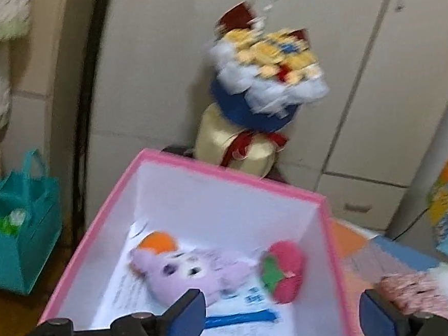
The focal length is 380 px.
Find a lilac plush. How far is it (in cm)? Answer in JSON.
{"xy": [176, 271], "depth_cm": 32.1}
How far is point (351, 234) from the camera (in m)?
0.607
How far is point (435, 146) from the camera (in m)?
1.200
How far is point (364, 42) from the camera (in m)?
0.964
